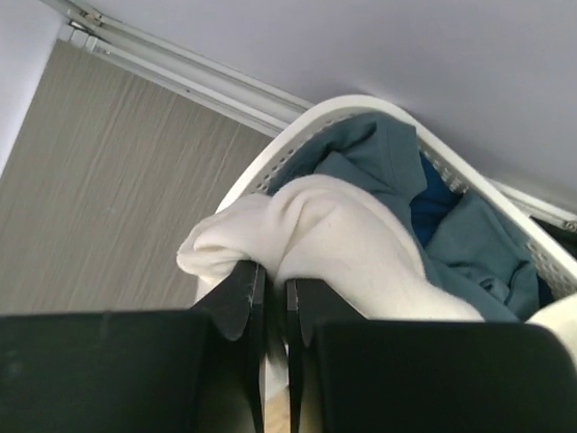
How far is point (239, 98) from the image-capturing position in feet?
1.648

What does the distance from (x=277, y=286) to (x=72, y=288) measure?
53.6 centimetres

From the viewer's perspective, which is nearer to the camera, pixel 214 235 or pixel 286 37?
pixel 214 235

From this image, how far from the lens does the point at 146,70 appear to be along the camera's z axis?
53.6cm

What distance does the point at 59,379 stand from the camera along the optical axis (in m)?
0.031

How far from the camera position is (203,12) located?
331 mm

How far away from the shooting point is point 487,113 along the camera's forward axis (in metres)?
0.262

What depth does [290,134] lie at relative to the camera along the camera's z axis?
1.227ft

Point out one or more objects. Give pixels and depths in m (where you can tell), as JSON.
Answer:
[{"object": "white basket", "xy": [263, 167], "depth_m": 0.392}, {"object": "cream-white t-shirt", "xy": [347, 240]}]

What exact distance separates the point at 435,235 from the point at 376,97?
0.127 meters

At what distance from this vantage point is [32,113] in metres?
0.587

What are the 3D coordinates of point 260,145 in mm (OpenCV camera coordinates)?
(-33, -84, 482)

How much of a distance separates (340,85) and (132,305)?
1.247 feet

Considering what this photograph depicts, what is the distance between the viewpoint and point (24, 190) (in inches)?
23.01

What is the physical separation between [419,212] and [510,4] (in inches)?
8.89

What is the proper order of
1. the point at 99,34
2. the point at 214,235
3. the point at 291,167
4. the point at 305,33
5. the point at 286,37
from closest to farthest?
1. the point at 214,235
2. the point at 305,33
3. the point at 286,37
4. the point at 291,167
5. the point at 99,34

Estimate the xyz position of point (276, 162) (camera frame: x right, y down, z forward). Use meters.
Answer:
(-0.012, -0.053, 0.399)

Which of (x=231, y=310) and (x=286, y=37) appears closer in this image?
(x=231, y=310)
